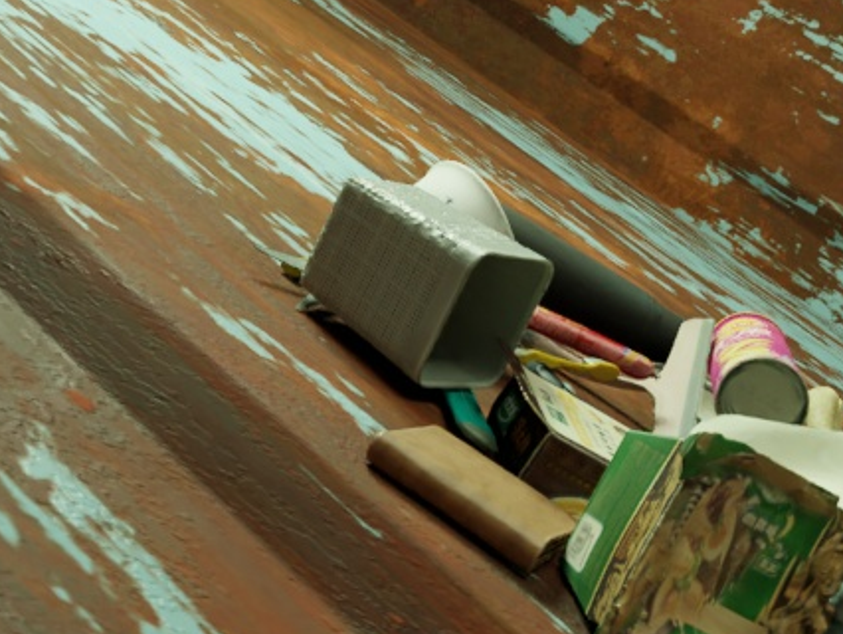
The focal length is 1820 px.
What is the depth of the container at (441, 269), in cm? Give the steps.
Endpoints: (319, 236), (520, 339)
Physical span ≈ 13.6 cm
Apparent span = √((520 − 319)² + (339 − 236)²) = 226 px
Distance = focal length × physical span ÷ apparent span = 1820 × 13.6 ÷ 226 = 109.5 cm
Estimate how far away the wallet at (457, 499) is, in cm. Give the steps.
Endpoints: (384, 430), (560, 554)
Physical span ≈ 11.0 cm
Apparent span = √((560 − 384)² + (554 − 430)²) = 215 px
Distance = focal length × physical span ÷ apparent span = 1820 × 11.0 ÷ 215 = 93.1 cm
